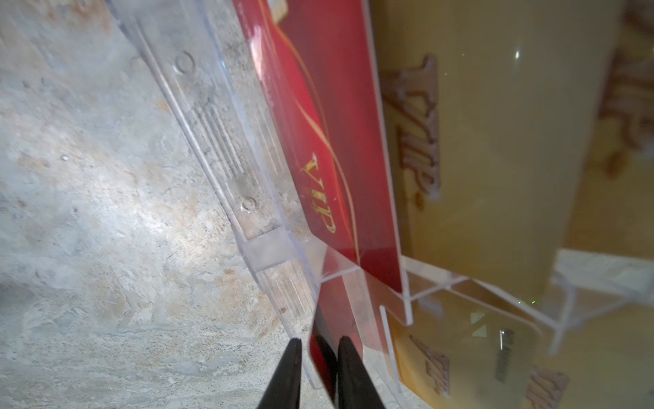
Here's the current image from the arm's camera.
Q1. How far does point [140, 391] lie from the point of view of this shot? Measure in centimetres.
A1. Approx. 15.8 cm.

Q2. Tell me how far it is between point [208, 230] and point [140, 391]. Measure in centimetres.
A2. Approx. 12.8 cm.

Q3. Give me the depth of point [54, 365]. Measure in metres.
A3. Approx. 0.135 m.

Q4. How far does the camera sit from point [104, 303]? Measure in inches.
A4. Approx. 5.0 in.

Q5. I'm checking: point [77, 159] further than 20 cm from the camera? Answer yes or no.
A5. No.

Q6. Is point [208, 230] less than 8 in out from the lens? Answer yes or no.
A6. Yes.

